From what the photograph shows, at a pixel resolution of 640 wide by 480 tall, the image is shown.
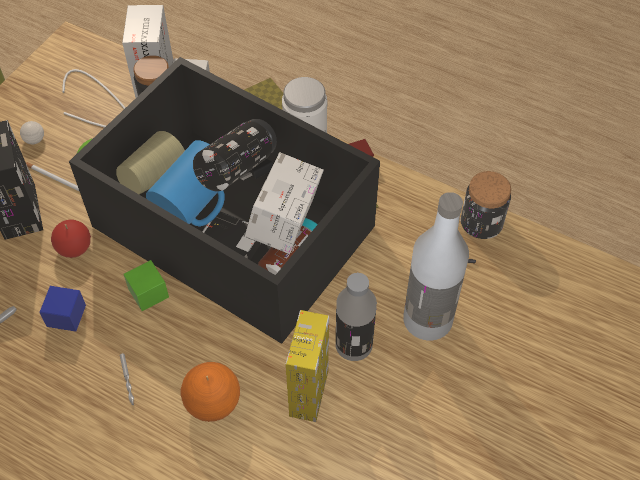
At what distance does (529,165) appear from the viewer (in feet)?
7.98

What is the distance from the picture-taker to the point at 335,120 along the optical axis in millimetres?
2519

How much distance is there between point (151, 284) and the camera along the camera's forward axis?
1399mm

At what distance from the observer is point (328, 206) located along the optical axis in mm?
1530

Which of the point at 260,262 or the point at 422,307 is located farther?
the point at 260,262

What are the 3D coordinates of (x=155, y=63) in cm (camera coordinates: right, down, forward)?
(-27.1, -29.1, 153.0)

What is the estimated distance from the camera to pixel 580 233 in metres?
2.31

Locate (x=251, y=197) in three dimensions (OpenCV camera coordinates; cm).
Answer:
(-11.4, -7.1, 154.2)

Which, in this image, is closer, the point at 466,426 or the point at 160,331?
the point at 466,426

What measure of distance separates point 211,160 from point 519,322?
525 mm

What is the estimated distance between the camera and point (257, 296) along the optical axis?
1.32 metres

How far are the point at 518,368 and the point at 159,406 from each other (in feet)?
1.73

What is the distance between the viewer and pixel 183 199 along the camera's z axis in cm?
138.4

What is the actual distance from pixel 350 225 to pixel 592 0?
173.1cm

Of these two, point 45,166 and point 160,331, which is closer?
point 160,331

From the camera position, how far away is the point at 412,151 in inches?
96.79

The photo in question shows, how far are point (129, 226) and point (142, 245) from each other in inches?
1.62
